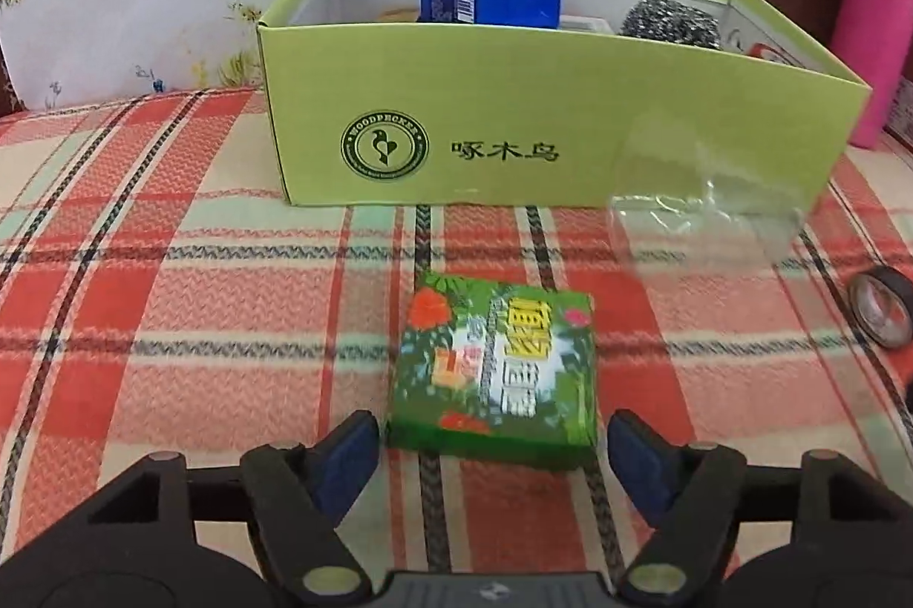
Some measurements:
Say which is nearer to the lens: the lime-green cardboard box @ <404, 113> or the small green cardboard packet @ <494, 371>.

the small green cardboard packet

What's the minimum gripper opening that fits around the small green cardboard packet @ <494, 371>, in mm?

61 mm

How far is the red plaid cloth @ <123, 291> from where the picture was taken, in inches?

8 in

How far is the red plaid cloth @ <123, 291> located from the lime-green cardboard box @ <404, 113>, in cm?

14 cm

